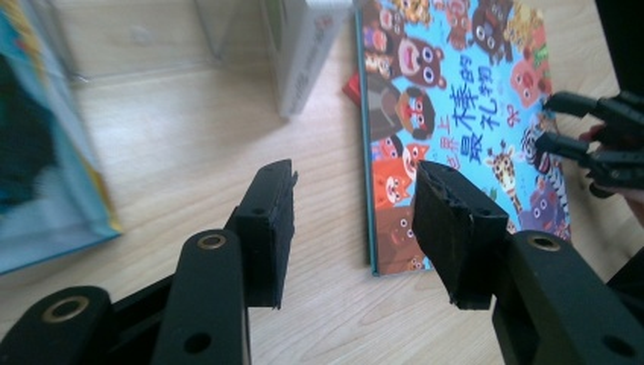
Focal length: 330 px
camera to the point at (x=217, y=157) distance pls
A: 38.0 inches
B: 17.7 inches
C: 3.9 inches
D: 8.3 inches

D

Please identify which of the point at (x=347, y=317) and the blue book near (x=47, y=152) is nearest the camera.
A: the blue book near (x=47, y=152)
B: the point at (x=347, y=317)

A

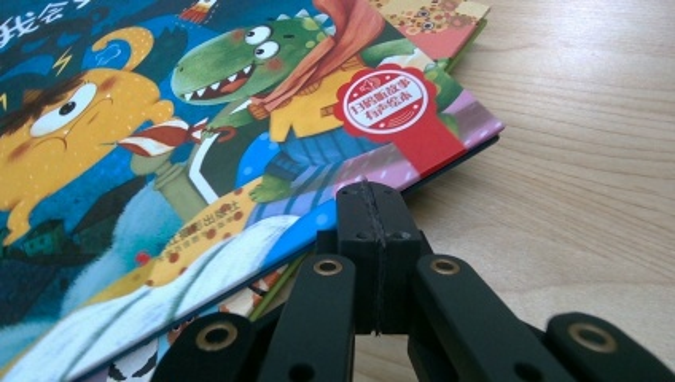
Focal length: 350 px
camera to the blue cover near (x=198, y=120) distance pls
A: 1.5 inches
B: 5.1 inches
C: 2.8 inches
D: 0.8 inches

B

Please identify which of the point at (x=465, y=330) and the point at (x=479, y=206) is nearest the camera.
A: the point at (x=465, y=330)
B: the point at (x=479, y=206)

A

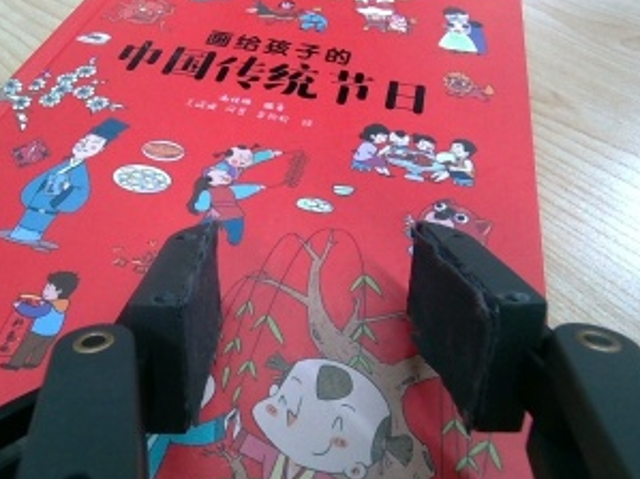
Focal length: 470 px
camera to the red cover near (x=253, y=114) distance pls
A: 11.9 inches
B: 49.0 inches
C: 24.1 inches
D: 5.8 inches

D

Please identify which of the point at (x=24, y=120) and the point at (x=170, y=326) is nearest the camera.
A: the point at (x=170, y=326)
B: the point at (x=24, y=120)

A

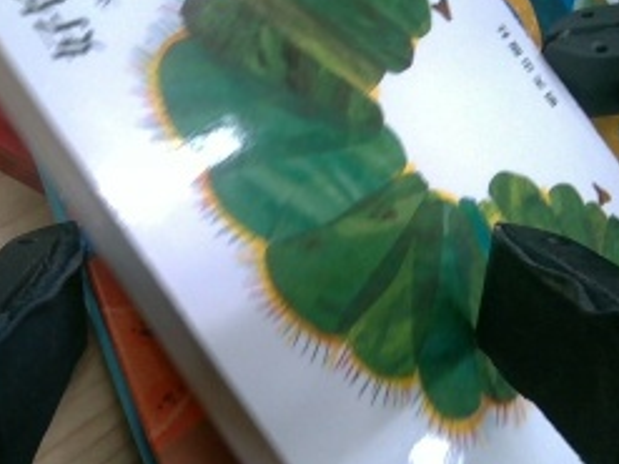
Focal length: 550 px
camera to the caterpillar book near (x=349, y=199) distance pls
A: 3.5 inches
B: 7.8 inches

A

